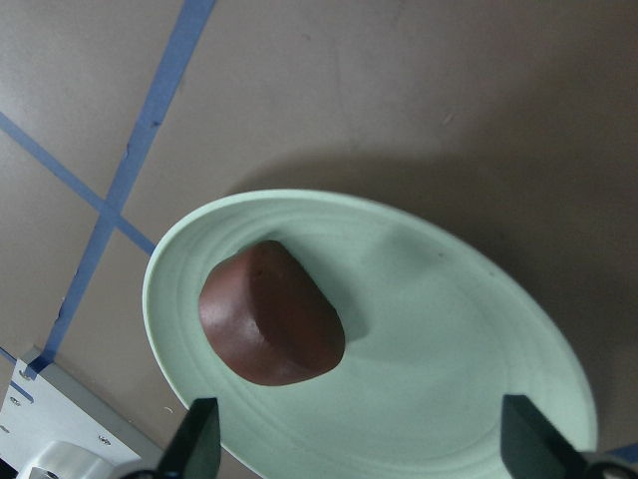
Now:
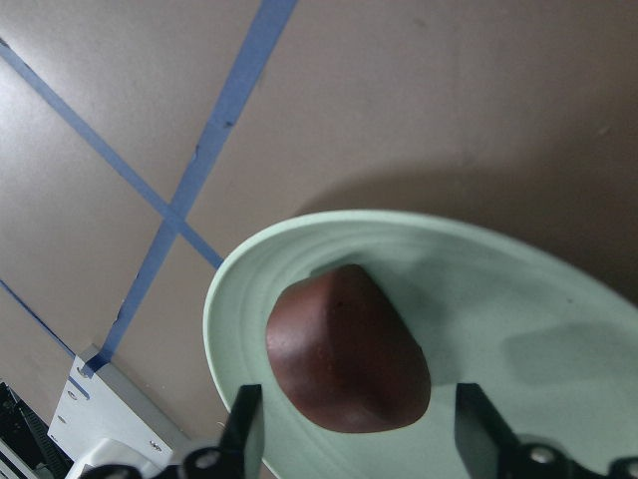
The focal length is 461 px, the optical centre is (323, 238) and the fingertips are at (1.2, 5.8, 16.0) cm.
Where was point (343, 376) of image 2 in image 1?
[267, 334]
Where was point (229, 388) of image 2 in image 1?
[172, 366]
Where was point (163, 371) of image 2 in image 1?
[108, 364]
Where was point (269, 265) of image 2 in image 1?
[200, 248]
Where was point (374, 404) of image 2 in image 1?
[297, 356]
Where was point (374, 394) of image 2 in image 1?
[294, 347]
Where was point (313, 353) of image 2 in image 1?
[239, 315]
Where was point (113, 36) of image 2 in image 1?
[43, 47]
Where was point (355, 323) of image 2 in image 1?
[274, 288]
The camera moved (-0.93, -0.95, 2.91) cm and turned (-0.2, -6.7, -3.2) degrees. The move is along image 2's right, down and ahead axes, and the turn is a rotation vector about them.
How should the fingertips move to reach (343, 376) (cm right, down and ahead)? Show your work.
Match in image 1: (267, 334)
Lens distortion: small
With the camera's turn undone = (267, 334) rotated by (0.2, 6.7, 3.2) degrees = (316, 330)
Parallax in y = 330 - 376 = -46 px
Pixels from centre = 330 - 238 = 92 px
Depth = (focal length · move down - pixels from centre · move ahead) / parallax = (461 · (-0.95) - 92 · 2.91) / (-46) = (-437.95 - 267.72) / (-46) = -705.67 / (-46) = 15.3 cm
Right of the camera = (x - centre x) · depth / focal length = (343 - 323) · 15.3 / 461 = 0.7 cm
Down from the camera = (y - centre y) · depth / focal length = (376 - 238) · 15.3 / 461 = 4.6 cm
From the fingertips = (right, down, depth) - fingertips = (0.7, 4.6, 15.3) - (1.2, 5.8, 16.0) = (-0.5, -1.2, -0.7) cm
Between the fingers? maybe
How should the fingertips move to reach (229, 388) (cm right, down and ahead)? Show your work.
Match in image 1: (172, 366)
Lens distortion: small
With the camera's turn undone = (172, 366) rotated by (0.2, 6.7, 3.2) degrees = (223, 353)
Parallax in y = 353 - 388 = -35 px
Pixels from centre = 353 - 238 = 115 px
Depth = (focal length · move down - pixels from centre · move ahead) / parallax = (461 · (-0.95) - 115 · 2.91) / (-35) = (-437.95 - 334.65) / (-35) = -772.6 / (-35) = 22.1 cm
Right of the camera = (x - centre x) · depth / focal length = (229 - 323) · 22.1 / 461 = -4.5 cm
Down from the camera = (y - centre y) · depth / focal length = (388 - 238) · 22.1 / 461 = 7.2 cm
From the fingertips = (right, down, depth) - fingertips = (-4.5, 7.2, 22.1) - (1.2, 5.8, 16.0) = (-5.7, 1.4, 6.1) cm
Between the fingers? no
